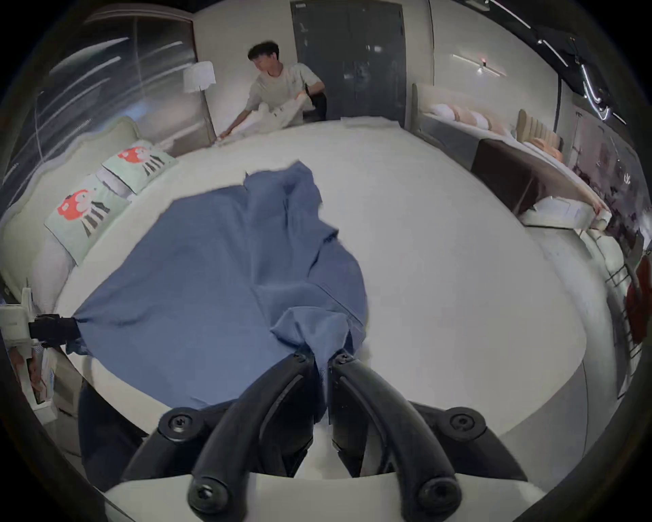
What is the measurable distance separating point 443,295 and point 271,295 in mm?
195

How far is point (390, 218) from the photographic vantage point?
0.968ft

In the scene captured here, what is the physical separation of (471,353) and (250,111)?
1705 millimetres

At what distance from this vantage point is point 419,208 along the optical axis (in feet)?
1.023

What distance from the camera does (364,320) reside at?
190mm

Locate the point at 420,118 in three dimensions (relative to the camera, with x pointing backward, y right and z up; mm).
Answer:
(-1956, 1291, 1956)

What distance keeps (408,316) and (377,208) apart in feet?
0.644

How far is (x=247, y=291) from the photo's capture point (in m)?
0.205

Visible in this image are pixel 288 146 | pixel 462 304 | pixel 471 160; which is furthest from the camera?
pixel 471 160

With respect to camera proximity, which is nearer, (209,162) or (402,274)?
(402,274)

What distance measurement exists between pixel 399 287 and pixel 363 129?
0.865 m

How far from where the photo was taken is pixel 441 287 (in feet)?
0.681

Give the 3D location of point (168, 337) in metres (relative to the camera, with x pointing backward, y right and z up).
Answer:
(-0.183, -0.203, -0.097)

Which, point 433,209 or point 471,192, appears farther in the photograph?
point 471,192

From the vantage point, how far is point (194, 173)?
2.014ft

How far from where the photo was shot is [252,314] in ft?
0.630

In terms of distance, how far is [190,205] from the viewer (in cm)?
38.8

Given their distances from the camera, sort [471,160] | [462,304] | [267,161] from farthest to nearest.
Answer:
[471,160], [267,161], [462,304]

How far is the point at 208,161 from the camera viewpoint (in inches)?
27.61

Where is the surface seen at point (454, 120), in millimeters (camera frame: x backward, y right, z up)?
(-1597, 1581, 1746)

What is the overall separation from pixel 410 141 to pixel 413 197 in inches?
19.16

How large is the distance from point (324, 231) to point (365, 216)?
78 mm

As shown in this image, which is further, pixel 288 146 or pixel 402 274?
pixel 288 146
